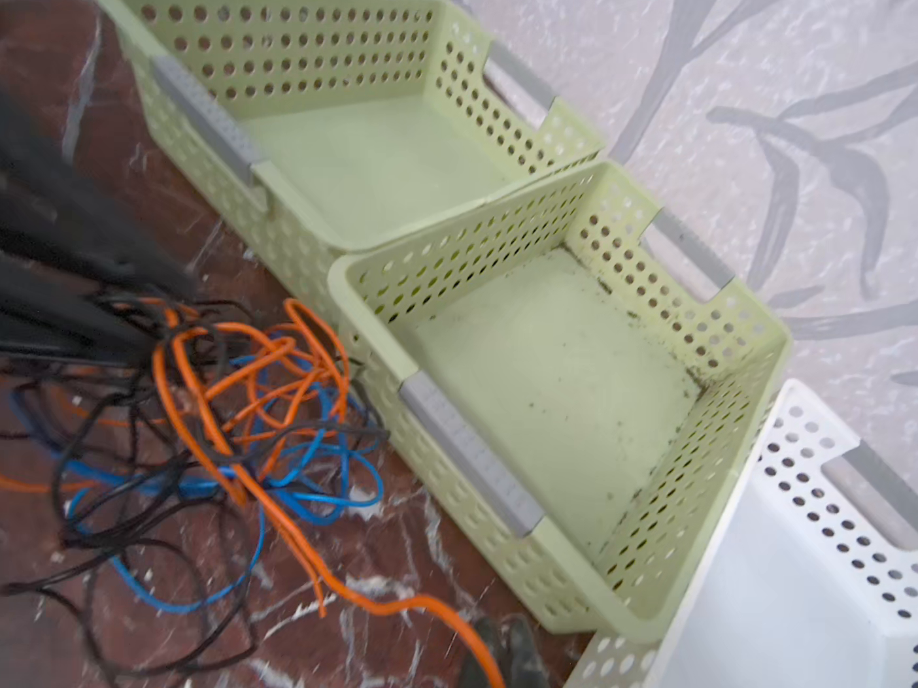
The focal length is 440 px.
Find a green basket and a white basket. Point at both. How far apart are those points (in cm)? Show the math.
Green basket: pixel (570, 389), depth ≈ 33.9 cm
White basket: pixel (849, 655), depth ≈ 31.8 cm
Gap across the image ≈ 26.8 cm
Depth gap = 33.9 - 31.8 = 2.1 cm
Straight-line distance = √(gap across the image² + depth gap²) = √(26.8² + 2.1²) = 26.9 cm
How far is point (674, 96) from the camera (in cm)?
44.2
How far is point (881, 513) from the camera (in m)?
0.32
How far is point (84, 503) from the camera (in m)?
0.19
